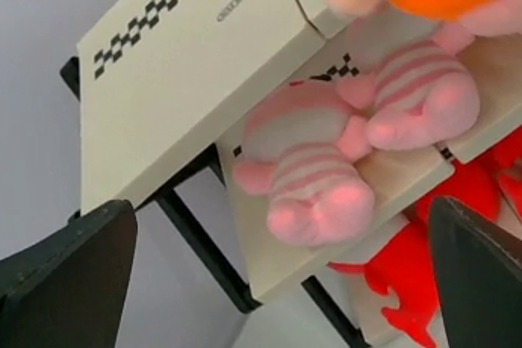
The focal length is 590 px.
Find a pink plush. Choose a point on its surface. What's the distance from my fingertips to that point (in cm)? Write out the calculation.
Where the fingertips would meet: at (279, 213), depth ≈ 14.9 cm
Pink plush: at (303, 142), depth ≈ 53.9 cm
Ahead = object depth − fingertip depth = 53.9 − 14.9 = 39.0 cm
Right of the fingertips ≈ 2.4 cm
Down from the fingertips ≈ -1.4 cm
Straight-line distance = √(ahead² + right² + down²) = √(39.0² + 2.4² + (-1.4)²) = 39.1 cm
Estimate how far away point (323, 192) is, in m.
0.495
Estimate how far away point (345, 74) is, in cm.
54.9
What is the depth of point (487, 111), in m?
0.490
